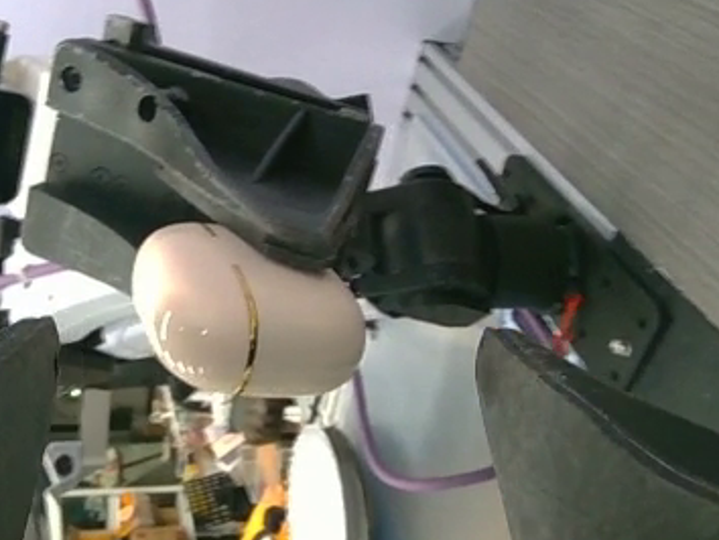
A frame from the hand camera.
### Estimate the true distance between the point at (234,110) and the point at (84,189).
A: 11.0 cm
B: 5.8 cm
B

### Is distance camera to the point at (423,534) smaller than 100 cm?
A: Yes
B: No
A

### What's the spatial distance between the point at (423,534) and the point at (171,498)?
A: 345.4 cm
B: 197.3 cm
A

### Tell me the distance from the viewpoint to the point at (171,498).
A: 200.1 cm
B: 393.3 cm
B

